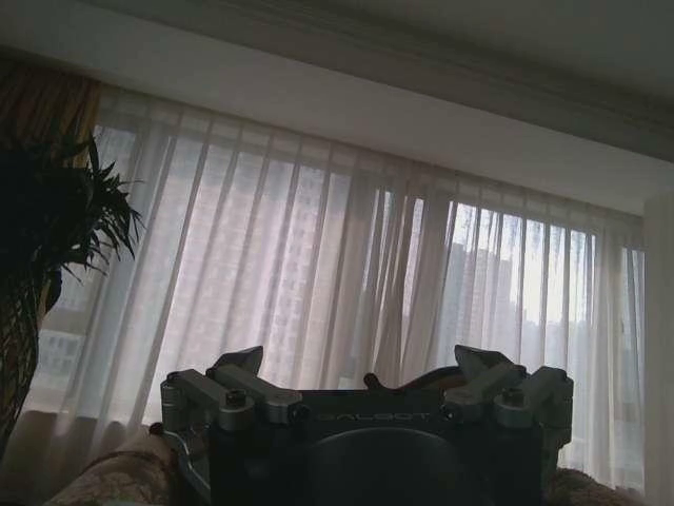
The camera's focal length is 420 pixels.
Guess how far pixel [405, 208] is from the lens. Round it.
9 ft.
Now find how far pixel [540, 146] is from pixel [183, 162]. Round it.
7 ft.
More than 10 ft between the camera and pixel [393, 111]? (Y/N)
N.
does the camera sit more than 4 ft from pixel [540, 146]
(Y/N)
Y.
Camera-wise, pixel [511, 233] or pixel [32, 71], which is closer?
Pixel [32, 71].
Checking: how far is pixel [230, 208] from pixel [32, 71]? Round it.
4 ft.
